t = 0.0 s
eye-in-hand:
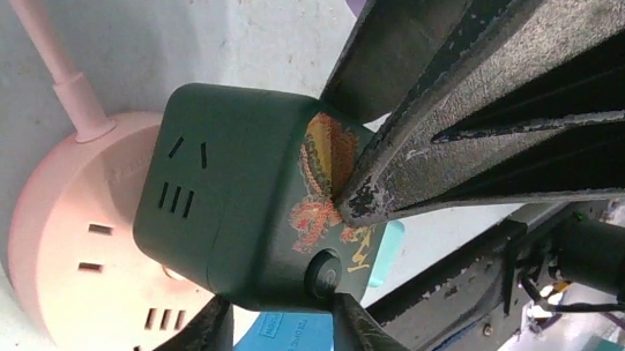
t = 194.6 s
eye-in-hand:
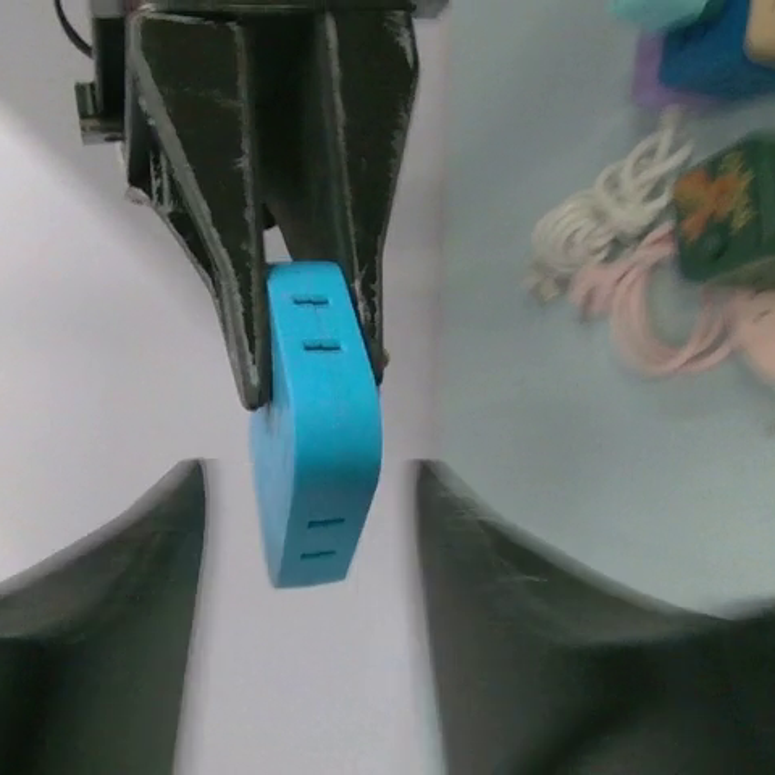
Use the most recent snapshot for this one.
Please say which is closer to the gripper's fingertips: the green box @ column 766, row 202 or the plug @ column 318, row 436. the plug
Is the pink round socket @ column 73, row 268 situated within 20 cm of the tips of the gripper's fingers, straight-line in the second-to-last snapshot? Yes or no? yes
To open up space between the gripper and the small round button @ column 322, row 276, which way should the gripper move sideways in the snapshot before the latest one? left
